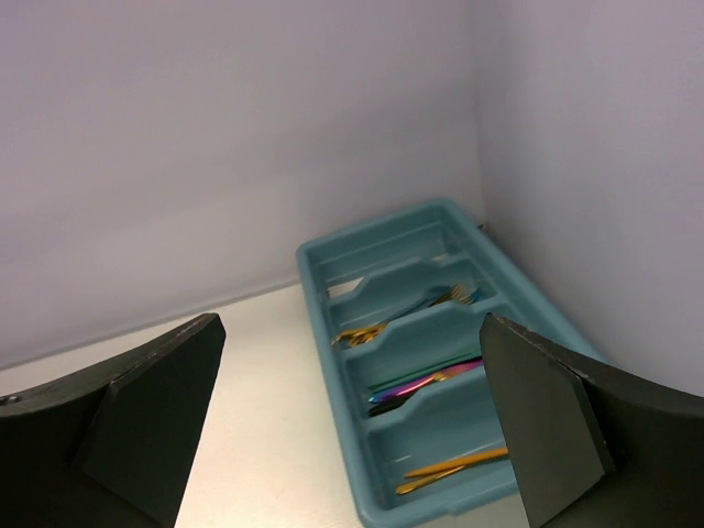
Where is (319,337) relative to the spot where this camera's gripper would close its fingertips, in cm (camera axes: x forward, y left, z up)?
(44.9, 3.9, -8.2)

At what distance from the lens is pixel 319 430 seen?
0.588m

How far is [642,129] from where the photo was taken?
1.267ft

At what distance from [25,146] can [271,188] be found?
0.391m

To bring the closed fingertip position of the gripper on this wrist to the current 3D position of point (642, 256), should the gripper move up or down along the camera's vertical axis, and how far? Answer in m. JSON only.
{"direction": "up", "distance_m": 0.026}

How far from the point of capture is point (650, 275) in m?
0.430

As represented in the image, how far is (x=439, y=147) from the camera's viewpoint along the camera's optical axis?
0.792 m

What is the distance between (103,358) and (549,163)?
2.761 ft

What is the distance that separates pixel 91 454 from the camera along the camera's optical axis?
0.077 m

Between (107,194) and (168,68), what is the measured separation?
0.246 m

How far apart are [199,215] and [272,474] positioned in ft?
1.533

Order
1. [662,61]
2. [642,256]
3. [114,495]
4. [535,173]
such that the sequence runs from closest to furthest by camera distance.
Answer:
[114,495] → [662,61] → [642,256] → [535,173]

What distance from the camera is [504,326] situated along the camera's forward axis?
126mm

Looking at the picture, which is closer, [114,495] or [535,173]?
[114,495]

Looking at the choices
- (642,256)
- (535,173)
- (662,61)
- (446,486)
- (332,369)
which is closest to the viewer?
(662,61)

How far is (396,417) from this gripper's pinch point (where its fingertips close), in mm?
404

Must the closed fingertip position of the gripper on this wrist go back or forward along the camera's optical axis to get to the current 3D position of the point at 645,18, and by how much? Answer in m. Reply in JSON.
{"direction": "forward", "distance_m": 0.202}

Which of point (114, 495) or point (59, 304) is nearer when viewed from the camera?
point (114, 495)

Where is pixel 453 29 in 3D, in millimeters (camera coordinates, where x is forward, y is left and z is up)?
(680, -167, 369)

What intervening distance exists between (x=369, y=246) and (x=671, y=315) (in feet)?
1.633

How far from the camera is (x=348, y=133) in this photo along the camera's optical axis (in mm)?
751

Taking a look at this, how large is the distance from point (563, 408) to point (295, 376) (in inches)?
24.24

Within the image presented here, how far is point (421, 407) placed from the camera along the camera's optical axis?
0.509m

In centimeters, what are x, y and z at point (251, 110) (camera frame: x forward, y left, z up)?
(70.5, 15.8, 24.8)

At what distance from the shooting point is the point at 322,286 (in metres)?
0.778

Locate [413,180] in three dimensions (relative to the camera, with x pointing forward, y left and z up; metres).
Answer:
(0.822, -0.123, 0.154)
